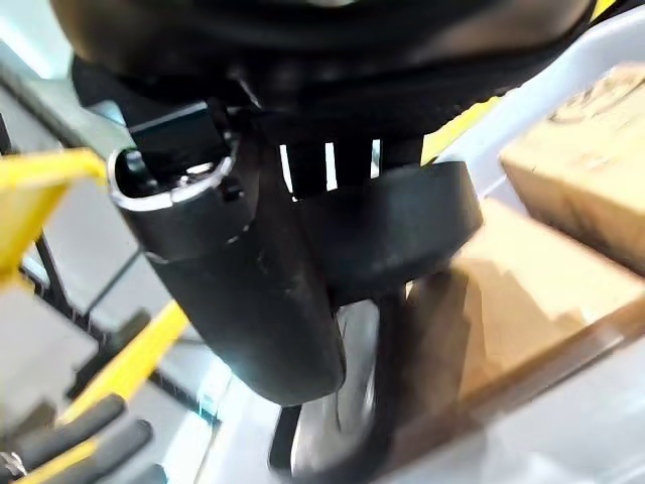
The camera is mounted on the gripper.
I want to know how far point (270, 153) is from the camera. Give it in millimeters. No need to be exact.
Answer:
approx. 62 millimeters
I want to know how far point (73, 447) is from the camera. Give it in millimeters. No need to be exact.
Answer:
approx. 147 millimeters
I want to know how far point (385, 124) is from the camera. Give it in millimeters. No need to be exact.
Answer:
approx. 70 millimeters
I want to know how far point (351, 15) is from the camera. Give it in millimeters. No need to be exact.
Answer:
approx. 41 millimeters
